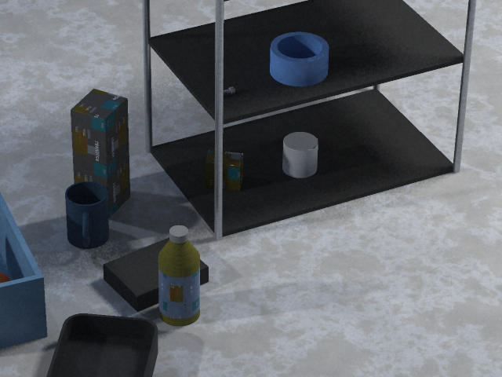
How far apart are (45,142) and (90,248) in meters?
0.336

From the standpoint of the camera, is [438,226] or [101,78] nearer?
[438,226]

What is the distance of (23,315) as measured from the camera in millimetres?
2874

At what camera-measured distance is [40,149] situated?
10.984ft

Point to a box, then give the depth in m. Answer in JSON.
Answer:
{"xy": [102, 144], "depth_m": 3.090}

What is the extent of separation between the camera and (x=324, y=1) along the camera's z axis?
332.7 centimetres

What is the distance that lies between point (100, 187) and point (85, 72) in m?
0.516

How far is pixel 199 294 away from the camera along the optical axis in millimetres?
2939

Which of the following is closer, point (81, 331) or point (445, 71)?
point (81, 331)

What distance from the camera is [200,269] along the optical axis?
301.1 cm

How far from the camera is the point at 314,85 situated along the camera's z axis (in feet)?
10.150

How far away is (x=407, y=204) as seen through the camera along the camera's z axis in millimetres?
3225

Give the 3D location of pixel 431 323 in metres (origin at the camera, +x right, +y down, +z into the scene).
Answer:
(0.291, 0.216, 2.959)

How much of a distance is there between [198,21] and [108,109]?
0.695m

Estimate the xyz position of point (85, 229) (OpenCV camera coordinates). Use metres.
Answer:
(-0.274, 0.068, 3.042)

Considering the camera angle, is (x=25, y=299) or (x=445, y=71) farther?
(x=445, y=71)

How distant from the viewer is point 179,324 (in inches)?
115.80

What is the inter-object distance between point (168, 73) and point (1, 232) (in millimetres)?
656
